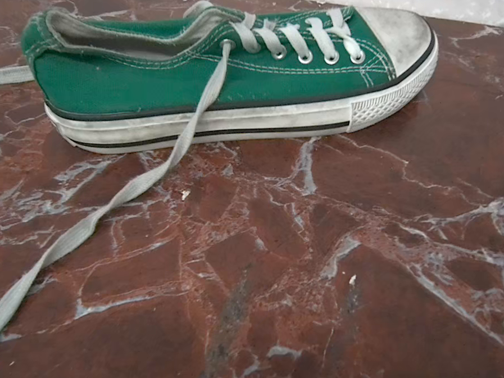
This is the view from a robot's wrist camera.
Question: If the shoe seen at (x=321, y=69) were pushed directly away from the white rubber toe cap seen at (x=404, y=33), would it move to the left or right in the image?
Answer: Left.

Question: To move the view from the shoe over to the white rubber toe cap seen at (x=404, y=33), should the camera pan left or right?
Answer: Right.

